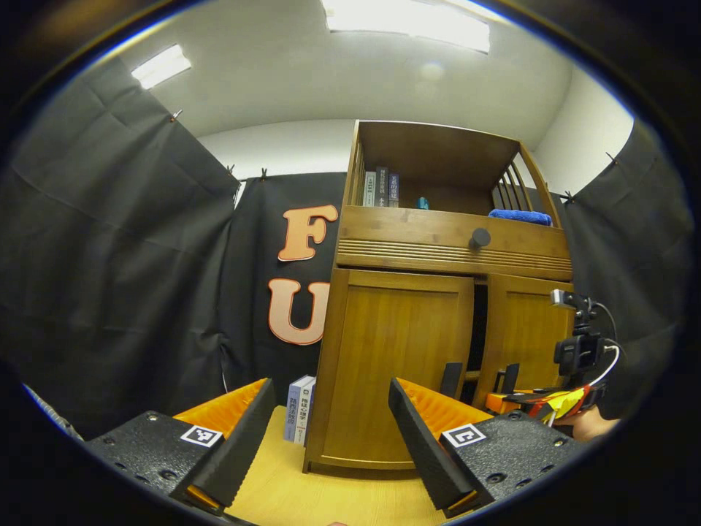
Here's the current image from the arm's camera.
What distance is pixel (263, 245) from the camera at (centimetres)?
It's 109.2 centimetres away.
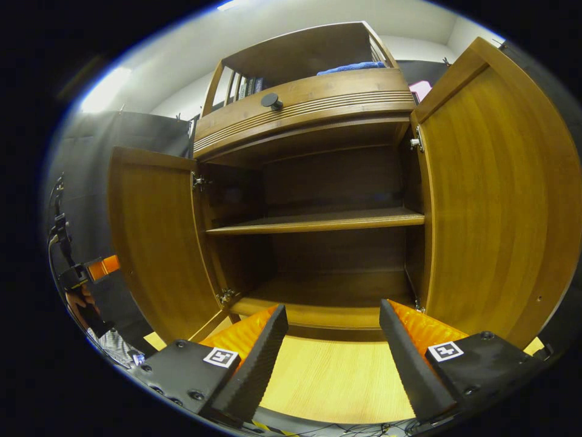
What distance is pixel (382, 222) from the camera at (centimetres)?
It's 31.6 centimetres away.
